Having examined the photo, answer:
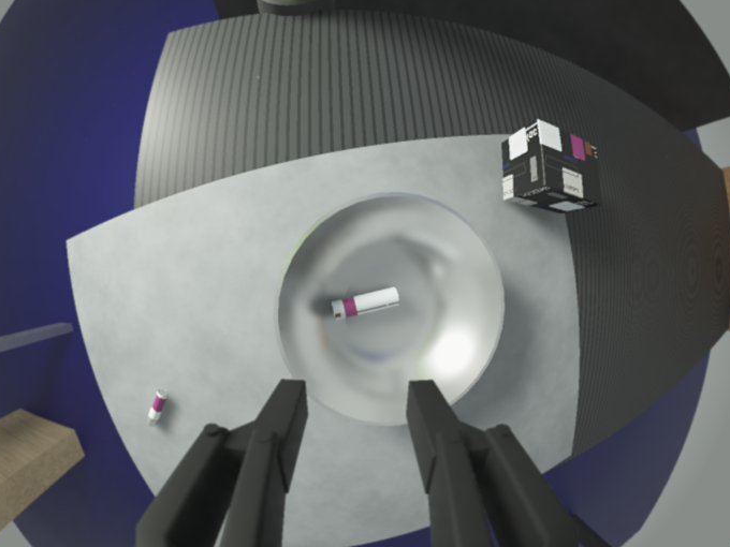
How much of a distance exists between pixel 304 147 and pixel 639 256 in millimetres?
461

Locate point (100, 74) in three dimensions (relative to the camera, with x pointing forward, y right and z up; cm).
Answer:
(80.5, -138.9, 104.9)

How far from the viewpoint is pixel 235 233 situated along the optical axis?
218 mm

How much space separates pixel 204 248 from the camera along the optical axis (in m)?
0.214

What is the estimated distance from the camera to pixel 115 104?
0.842 meters

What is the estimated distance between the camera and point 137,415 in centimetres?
20.5

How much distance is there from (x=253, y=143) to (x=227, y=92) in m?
0.066

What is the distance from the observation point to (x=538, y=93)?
25.7 centimetres

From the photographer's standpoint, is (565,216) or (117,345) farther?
(565,216)

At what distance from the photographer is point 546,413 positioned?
26.8cm

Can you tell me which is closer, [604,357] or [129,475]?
[604,357]

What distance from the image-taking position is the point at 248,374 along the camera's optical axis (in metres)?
0.222

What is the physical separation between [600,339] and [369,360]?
299 mm

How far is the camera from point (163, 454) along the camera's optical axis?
209mm

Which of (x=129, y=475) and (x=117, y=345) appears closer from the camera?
(x=117, y=345)

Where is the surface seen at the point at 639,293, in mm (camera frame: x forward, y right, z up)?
(291, 401, -30)

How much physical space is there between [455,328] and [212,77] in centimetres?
32.2

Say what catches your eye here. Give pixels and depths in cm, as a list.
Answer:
- box (550, 169): 19.0 cm
- battery (365, 302): 21.4 cm
- bowl (404, 337): 23.5 cm
